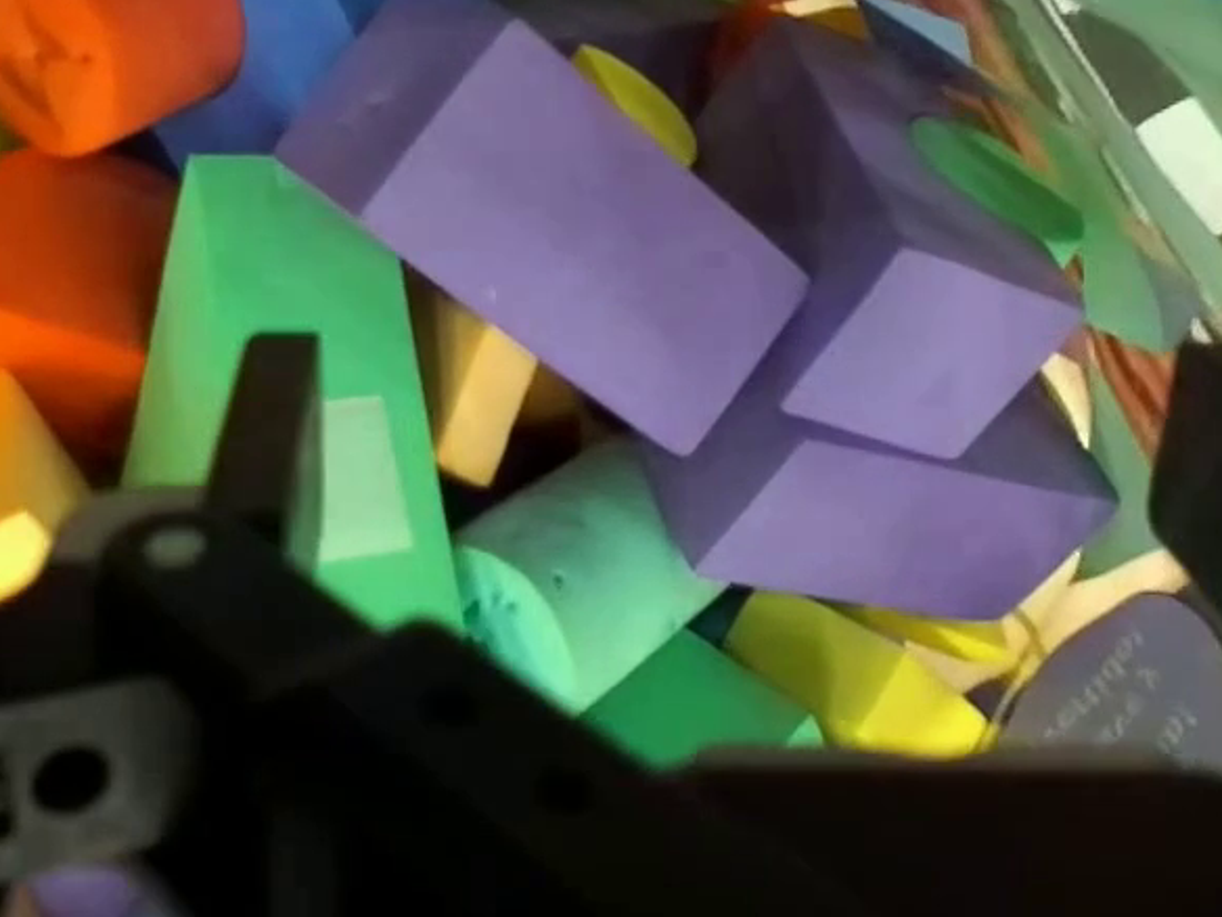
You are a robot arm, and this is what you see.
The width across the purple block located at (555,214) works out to 3.6 cm.
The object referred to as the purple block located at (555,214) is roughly 8.2 cm long.
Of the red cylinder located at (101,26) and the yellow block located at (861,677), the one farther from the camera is the yellow block.
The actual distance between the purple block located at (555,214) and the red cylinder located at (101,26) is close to 7.7 cm.
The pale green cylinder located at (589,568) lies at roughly 26.1 cm from the camera.
